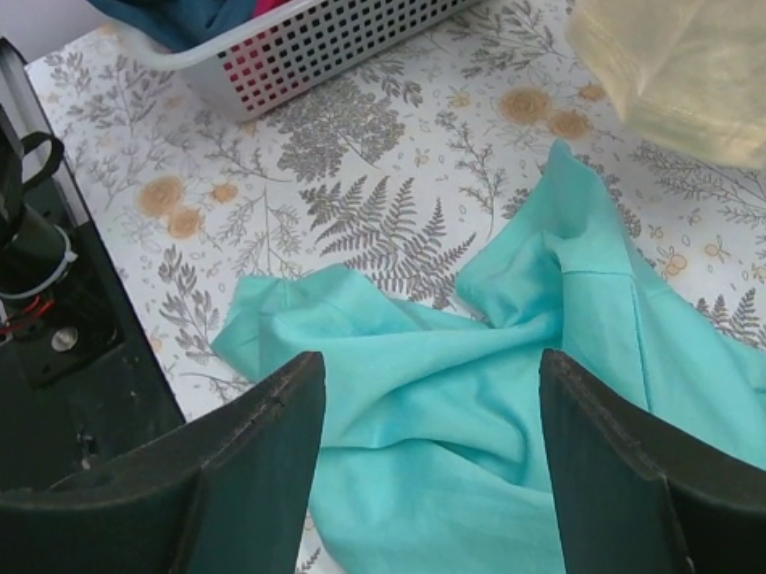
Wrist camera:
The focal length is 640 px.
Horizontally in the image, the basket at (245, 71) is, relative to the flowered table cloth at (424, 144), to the left.
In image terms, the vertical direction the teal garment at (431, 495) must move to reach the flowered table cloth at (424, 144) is up.
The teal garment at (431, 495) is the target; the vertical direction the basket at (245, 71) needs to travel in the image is down.
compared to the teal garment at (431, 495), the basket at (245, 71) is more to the left in this shot.
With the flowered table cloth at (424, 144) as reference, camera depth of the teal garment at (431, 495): closer.
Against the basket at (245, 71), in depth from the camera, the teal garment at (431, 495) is closer.
